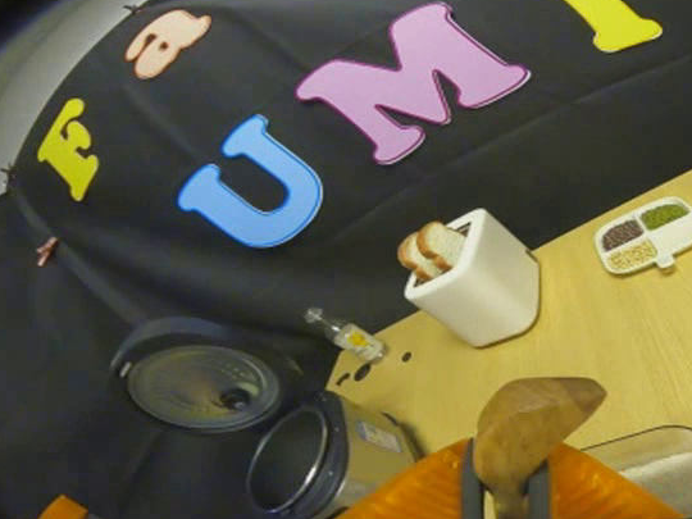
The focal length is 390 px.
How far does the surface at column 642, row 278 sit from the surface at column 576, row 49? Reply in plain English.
Straight-line distance, the surface at column 576, row 49 to the surface at column 642, row 278: 49.5 cm.
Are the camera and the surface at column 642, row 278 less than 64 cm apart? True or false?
true
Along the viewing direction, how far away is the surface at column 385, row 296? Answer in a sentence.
From where the picture was taken, the surface at column 385, row 296 is about 95.4 cm away.
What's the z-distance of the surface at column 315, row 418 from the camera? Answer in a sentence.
The surface at column 315, row 418 has a depth from the camera of 44.3 cm.
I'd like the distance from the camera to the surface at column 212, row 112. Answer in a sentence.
The z-distance from the camera to the surface at column 212, row 112 is 77.2 cm.
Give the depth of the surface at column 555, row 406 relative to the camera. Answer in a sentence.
The camera sees the surface at column 555, row 406 at a depth of 9.1 cm.
